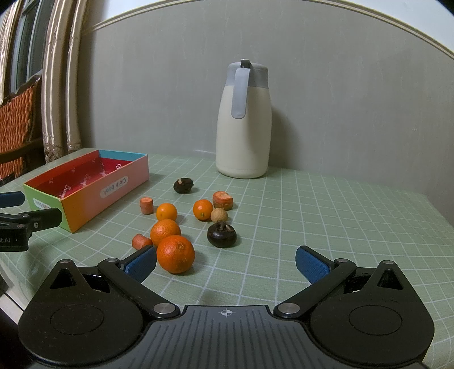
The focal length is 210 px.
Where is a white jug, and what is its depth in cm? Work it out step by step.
Pixel: (243, 135)
Opposite edges: (218, 117), (271, 120)
Span in the image = √((271 − 218)² + (120 − 117)²) = 53 px
True span ≈ 12.0 cm
Depth = focal length × true span / span in the image = 210 × 12.0 / 53 = 47.5 cm
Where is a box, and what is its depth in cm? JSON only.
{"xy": [54, 188], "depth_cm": 35.1}
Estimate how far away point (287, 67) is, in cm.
48.8
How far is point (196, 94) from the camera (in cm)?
58.8
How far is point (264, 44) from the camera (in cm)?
47.6
